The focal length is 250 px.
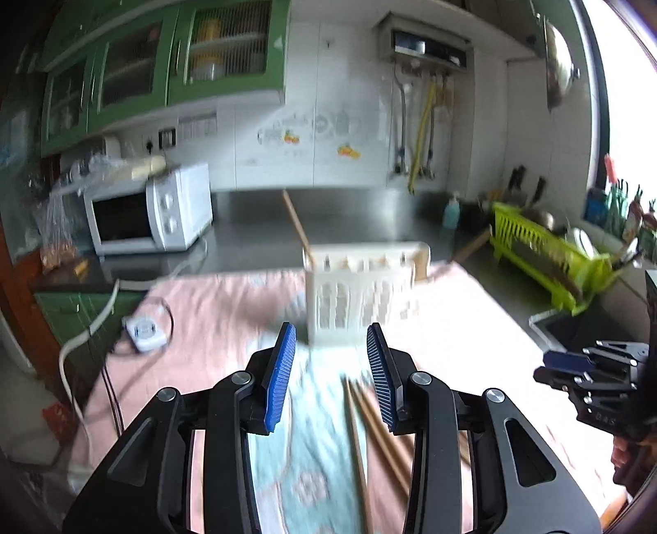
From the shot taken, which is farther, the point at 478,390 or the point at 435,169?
the point at 435,169

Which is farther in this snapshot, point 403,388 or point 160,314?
point 160,314

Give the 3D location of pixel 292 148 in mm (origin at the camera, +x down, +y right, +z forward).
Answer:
(-480, -160, 957)

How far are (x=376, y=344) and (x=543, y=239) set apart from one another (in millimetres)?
733

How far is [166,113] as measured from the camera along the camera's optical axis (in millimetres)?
645

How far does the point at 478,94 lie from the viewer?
2.545ft

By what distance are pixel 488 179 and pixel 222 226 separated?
1.19 meters

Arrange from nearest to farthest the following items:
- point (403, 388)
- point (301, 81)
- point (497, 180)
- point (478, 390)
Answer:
point (403, 388) < point (478, 390) < point (301, 81) < point (497, 180)

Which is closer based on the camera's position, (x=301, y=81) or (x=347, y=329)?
(x=347, y=329)

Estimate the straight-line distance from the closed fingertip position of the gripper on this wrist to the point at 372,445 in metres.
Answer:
0.21

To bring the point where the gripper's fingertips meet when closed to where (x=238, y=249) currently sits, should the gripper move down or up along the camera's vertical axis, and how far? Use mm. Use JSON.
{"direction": "up", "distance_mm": 82}

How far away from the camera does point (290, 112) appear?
88.3cm

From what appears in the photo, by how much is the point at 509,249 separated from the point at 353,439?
0.75 meters

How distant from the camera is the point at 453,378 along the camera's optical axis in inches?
12.68

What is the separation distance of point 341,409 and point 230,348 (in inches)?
7.88

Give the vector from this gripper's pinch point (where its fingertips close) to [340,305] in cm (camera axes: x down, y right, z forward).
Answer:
(2.0, 1.3, 21.6)

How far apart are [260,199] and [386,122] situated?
0.64 metres

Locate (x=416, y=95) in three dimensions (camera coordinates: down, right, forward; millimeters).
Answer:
(-758, 384, 900)

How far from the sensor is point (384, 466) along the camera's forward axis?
0.21 meters

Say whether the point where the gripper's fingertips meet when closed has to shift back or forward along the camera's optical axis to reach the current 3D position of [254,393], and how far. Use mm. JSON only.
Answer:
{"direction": "back", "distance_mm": 58}

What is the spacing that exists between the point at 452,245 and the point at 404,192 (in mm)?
384

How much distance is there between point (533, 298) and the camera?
1.766 feet

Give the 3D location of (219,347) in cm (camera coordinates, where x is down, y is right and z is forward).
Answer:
(13.2, -17.9, 36.6)

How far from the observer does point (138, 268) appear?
604 mm

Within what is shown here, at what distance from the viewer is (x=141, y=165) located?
0.64 meters

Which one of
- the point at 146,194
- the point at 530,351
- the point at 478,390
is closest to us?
the point at 478,390

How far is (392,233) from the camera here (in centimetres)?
91.5
